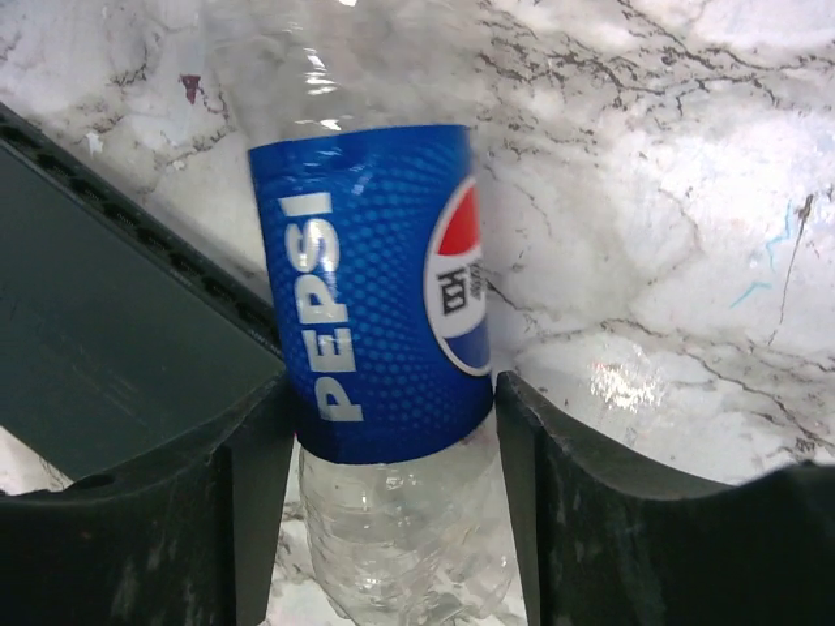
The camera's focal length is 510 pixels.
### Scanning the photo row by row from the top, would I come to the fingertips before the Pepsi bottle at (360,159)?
No

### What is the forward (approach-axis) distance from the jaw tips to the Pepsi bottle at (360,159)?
Around 1.1 centimetres

